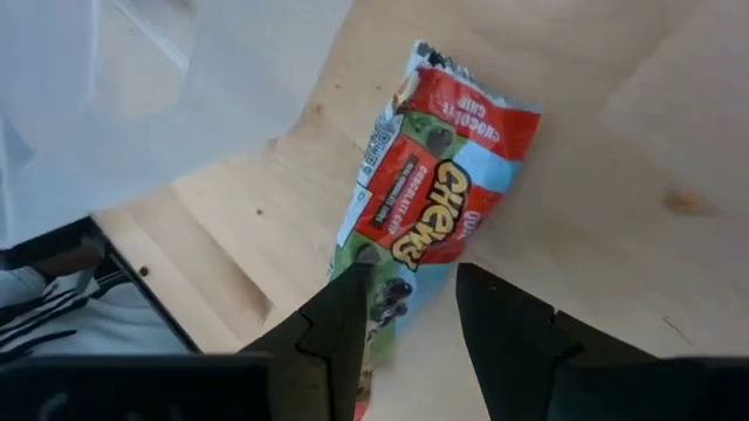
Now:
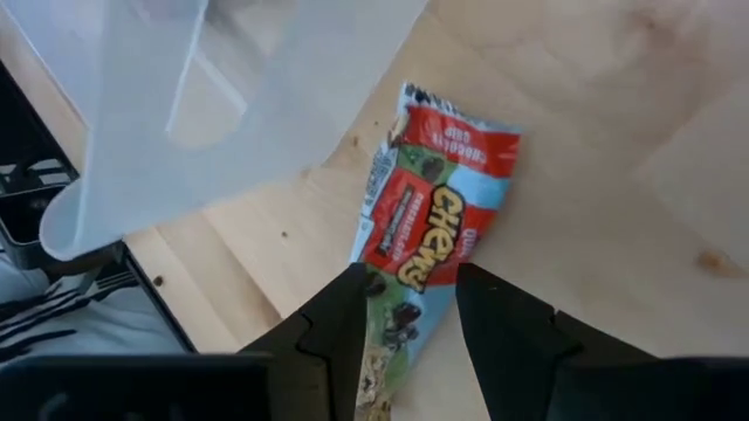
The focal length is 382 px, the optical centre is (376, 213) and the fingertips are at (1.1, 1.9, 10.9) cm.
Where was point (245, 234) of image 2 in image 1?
[220, 215]
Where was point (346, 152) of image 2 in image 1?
[312, 121]
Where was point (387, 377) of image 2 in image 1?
[373, 349]
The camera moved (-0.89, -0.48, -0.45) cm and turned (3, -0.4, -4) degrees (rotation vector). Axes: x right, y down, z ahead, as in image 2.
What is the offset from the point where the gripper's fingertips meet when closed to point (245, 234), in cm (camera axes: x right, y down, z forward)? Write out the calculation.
Same point in image 1: (220, 215)
Lens distortion: small
Without the rotation = (220, 215) rotated by (-3, 0.4, 4) degrees = (223, 224)
Parallax in x = 223 − 245 = -22 px
Pixels from centre = 223 − 376 = -153 px
Depth = (focal length × move right − pixels from centre × move ahead) / parallax = (382 × (-0.89) − (-153) × (-0.45)) / (-22) = (-339.98 − 68.85) / (-22) = -408.83 / (-22) = 18.6 cm
Right of the camera = (x − centre x) × depth / focal length = (245 − 376) × 18.6 / 382 = -6.4 cm
Down from the camera = (y − centre y) × depth / focal length = (234 − 213) × 18.6 / 382 = 1.0 cm
From the fingertips = (right, down, depth) − fingertips = (-6.4, 1.0, 18.6) − (1.1, 1.9, 10.9) = (-7.5, -0.9, 7.7) cm
Would closing now pinch that exact spot? no
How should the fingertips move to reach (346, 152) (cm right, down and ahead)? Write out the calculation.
Same point in image 1: (312, 121)
Lens distortion: small
Without the rotation = (312, 121) rotated by (-3, 0.4, 4) degrees = (321, 138)
Parallax in x = 321 − 346 = -25 px
Pixels from centre = 321 − 376 = -55 px
Depth = (focal length × move right − pixels from centre × move ahead) / parallax = (382 × (-0.89) − (-55) × (-0.45)) / (-25) = (-339.98 − 24.75) / (-25) = -364.73 / (-25) = 14.6 cm
Right of the camera = (x − centre x) × depth / focal length = (346 − 376) × 14.6 / 382 = -1.1 cm
Down from the camera = (y − centre y) × depth / focal length = (152 − 213) × 14.6 / 382 = -2.3 cm
From the fingertips = (right, down, depth) − fingertips = (-1.1, -2.3, 14.6) − (1.1, 1.9, 10.9) = (-2.2, -4.2, 3.7) cm
Would closing now pinch that exact spot? no
